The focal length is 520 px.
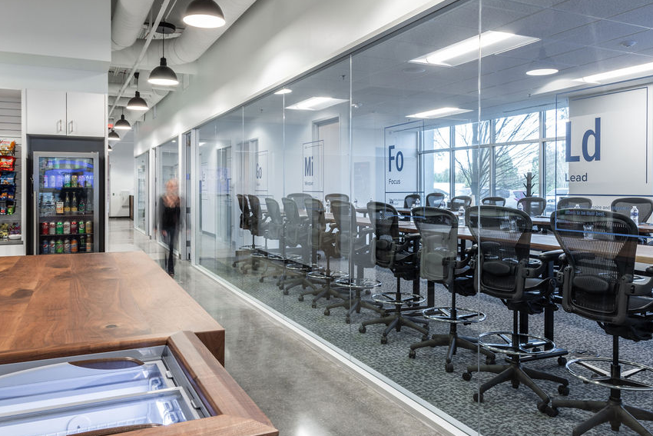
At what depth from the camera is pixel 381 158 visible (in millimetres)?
3758

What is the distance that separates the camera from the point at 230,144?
23.0 feet

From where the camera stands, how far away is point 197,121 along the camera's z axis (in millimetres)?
8626

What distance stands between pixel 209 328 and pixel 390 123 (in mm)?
2539

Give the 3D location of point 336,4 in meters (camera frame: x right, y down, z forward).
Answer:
(0.08, -1.73, 4.23)

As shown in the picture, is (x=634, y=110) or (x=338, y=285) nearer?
(x=634, y=110)

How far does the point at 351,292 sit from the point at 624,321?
7.01 ft

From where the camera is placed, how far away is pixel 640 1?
90.2 inches

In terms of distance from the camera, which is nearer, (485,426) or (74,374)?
(74,374)

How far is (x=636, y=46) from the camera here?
2.30 meters

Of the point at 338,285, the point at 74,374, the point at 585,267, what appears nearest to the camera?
the point at 74,374

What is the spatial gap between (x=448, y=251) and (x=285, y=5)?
315 centimetres

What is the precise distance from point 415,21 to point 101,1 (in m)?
4.05

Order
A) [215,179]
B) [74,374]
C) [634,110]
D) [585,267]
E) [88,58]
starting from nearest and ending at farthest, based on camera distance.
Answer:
[74,374] < [634,110] < [585,267] < [88,58] < [215,179]

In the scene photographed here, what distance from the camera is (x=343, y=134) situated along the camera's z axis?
4278 millimetres

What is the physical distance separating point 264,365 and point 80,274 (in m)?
1.97

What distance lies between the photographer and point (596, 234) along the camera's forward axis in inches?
104

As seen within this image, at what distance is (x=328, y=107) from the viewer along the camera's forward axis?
4.52 metres

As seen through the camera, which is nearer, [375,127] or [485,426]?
[485,426]

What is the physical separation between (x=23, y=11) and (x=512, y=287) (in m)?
5.48

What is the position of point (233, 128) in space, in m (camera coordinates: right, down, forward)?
(-1.24, -1.18, 6.90)

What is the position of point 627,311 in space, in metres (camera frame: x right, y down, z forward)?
(1.50, 0.47, 2.63)

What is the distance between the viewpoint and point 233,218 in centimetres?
720
